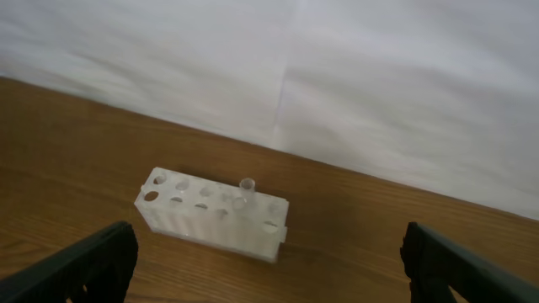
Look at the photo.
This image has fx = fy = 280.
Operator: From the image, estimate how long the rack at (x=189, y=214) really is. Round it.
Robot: Around 0.18 m
